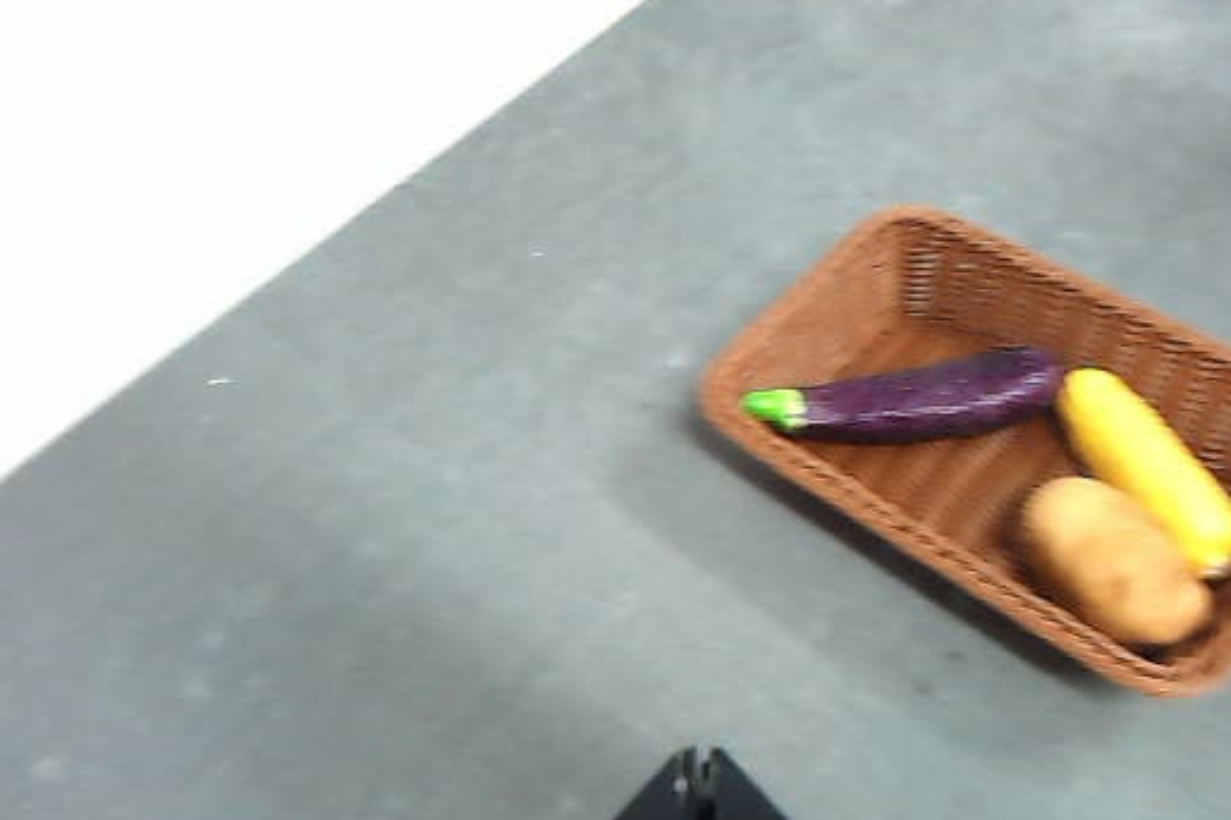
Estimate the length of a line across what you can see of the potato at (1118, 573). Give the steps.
Actual span ~ 9.7 cm
Edges: (1036, 491), (1181, 636)
Apparent span = sqrt((1181 - 1036)**2 + (636 - 491)**2) = 205 px
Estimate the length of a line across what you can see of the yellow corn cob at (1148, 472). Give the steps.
Actual span ~ 3.9 cm
Edges: (1128, 493), (1180, 441)
Apparent span = sqrt((1180 - 1128)**2 + (493 - 441)**2) = 74 px
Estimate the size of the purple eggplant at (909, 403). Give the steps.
Actual span ~ 15.7 cm
Edges: (775, 427), (1060, 378)
Apparent span = sqrt((1060 - 775)**2 + (427 - 378)**2) = 289 px
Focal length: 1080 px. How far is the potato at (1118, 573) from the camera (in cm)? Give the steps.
Depth = focal length * actual span / apparent span = 1080 * 9.7 / 205 = 51.1 cm
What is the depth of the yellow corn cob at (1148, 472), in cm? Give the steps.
Depth = focal length * actual span / apparent span = 1080 * 3.9 / 74 = 56.9 cm
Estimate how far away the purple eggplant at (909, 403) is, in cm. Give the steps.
Depth = focal length * actual span / apparent span = 1080 * 15.7 / 289 = 58.7 cm
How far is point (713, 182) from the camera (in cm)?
77.2
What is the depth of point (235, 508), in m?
0.655
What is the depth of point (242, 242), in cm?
73.8
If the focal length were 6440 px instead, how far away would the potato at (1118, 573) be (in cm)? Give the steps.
Depth = focal length * actual span / apparent span = 6440 * 9.7 / 205 = 304.7 cm
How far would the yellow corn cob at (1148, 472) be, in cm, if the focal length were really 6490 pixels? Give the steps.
Depth = focal length * actual span / apparent span = 6490 * 3.9 / 74 = 342.0 cm
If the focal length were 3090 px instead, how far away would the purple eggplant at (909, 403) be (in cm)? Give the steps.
Depth = focal length * actual span / apparent span = 3090 * 15.7 / 289 = 167.9 cm
